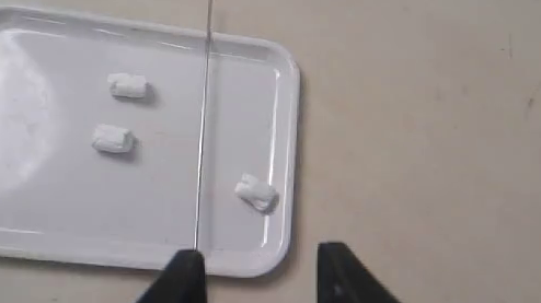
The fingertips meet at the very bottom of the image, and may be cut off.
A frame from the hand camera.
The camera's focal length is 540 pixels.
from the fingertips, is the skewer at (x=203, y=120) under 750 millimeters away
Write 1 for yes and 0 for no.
1

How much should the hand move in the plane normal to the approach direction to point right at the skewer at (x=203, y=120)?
left by 41 millimeters / down by 59 millimeters

